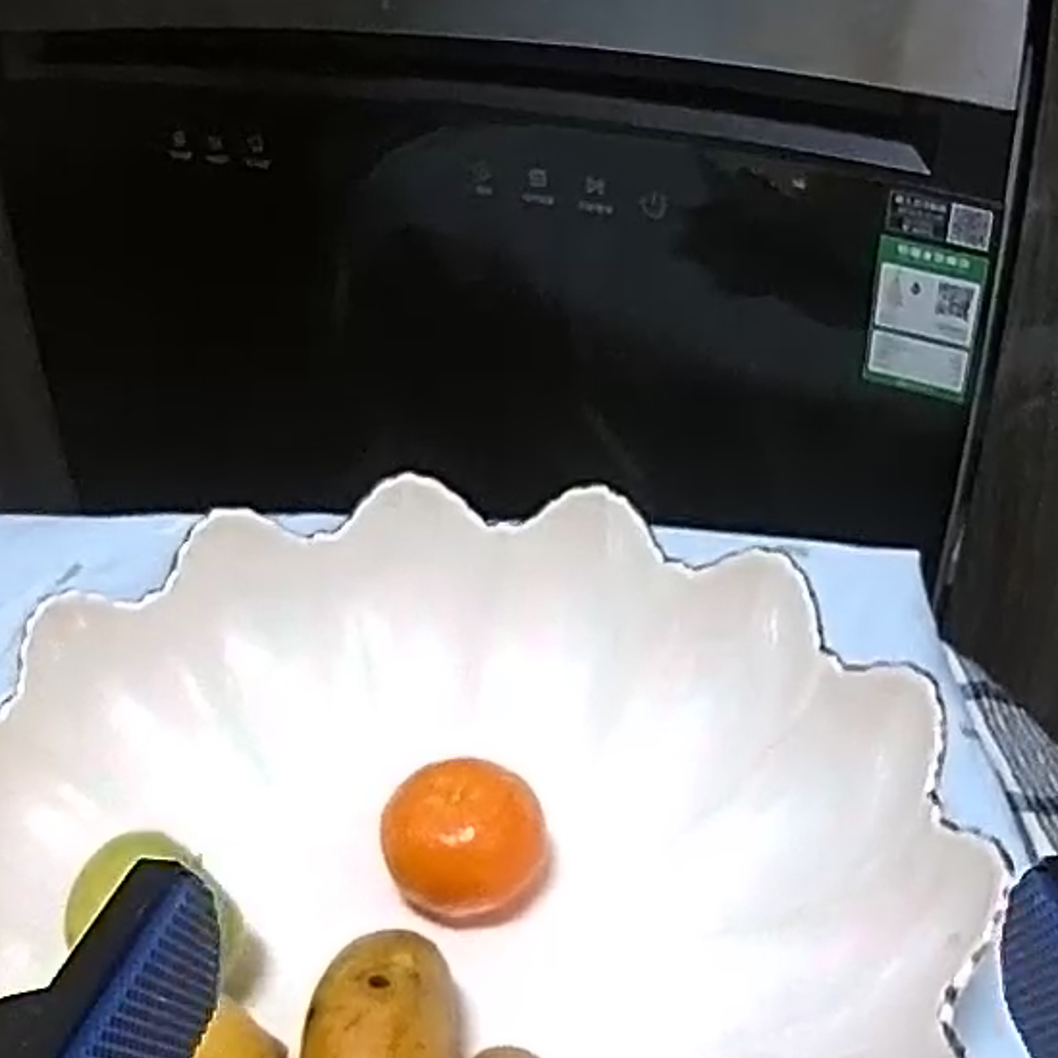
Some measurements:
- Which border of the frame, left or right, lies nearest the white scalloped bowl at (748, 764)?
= right
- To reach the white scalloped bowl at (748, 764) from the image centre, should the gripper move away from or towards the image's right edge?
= towards
